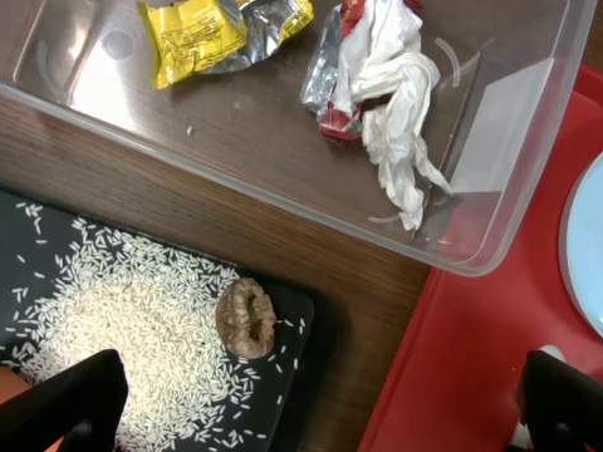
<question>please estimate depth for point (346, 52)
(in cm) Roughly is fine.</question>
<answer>approximately 24 cm</answer>
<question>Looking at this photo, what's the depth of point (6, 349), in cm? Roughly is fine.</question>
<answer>approximately 27 cm</answer>
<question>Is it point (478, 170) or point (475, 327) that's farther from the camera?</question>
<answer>point (475, 327)</answer>
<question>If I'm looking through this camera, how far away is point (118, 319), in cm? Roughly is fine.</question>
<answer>approximately 27 cm</answer>
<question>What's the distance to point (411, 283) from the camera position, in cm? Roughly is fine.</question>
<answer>approximately 30 cm</answer>
